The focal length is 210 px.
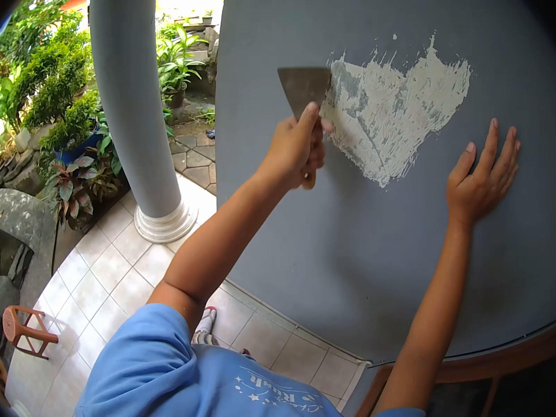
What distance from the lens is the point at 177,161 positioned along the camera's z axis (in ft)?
6.076

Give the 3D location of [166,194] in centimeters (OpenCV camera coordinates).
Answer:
(-70.9, -9.4, 123.5)

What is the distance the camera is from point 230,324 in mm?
1191

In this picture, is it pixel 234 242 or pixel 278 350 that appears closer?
pixel 234 242

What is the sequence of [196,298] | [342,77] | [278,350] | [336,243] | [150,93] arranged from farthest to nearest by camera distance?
[278,350] → [150,93] → [336,243] → [196,298] → [342,77]

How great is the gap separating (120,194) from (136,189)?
61.6cm

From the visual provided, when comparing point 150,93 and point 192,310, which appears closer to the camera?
point 192,310

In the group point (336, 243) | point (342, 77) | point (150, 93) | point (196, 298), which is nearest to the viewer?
point (342, 77)

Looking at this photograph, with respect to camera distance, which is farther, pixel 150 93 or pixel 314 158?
pixel 150 93

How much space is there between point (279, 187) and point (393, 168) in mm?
189

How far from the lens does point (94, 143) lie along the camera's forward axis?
3.683ft

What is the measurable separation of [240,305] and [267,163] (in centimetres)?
126.0

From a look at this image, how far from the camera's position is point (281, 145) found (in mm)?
253

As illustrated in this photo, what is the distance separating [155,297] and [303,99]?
1.155ft

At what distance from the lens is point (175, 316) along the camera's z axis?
0.687 ft

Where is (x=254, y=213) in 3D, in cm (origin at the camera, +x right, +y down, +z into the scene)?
(-3.0, 0.7, 26.7)

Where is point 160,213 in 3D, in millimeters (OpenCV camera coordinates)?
(-811, 28, 1321)

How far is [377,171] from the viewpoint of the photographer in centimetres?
31.8

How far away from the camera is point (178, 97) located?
2.028 m

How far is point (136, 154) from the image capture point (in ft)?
2.869

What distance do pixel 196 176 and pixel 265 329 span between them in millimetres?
1358

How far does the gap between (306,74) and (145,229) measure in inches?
61.13

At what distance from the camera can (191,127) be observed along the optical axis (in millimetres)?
2163
